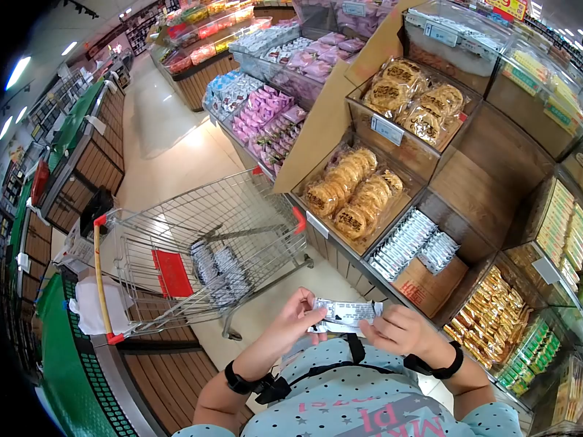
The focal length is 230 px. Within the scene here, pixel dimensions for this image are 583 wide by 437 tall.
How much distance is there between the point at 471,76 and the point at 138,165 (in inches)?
115.76

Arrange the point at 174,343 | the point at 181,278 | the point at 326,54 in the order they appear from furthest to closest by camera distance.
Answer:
the point at 174,343 → the point at 181,278 → the point at 326,54

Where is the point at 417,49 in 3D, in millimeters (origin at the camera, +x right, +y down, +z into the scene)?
(363, -527, 458)

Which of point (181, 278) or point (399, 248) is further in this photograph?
point (181, 278)

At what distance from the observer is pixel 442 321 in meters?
0.468

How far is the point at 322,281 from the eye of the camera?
1355 mm

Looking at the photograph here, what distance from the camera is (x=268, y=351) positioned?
25.6 cm

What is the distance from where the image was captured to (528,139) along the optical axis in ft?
1.104

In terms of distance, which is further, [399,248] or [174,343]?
[174,343]

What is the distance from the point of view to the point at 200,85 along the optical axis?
2.101 metres

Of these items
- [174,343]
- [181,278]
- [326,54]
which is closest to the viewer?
[326,54]

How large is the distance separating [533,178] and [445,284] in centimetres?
46.6

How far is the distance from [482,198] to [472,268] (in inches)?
9.48

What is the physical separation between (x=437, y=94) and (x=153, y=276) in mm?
1119

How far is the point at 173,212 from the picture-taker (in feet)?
2.856

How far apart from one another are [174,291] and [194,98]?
237.2 centimetres

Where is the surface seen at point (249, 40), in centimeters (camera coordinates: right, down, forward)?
(-22.9, -80.1, 77.2)

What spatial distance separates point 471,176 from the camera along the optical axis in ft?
1.789

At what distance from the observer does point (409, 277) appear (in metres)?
0.629

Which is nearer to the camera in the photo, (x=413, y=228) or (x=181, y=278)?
(x=413, y=228)

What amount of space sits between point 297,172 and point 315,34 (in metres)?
0.714

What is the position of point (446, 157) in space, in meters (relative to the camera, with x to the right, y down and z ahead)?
(0.510, -0.204, 0.595)

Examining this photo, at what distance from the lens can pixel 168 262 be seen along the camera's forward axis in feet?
2.740
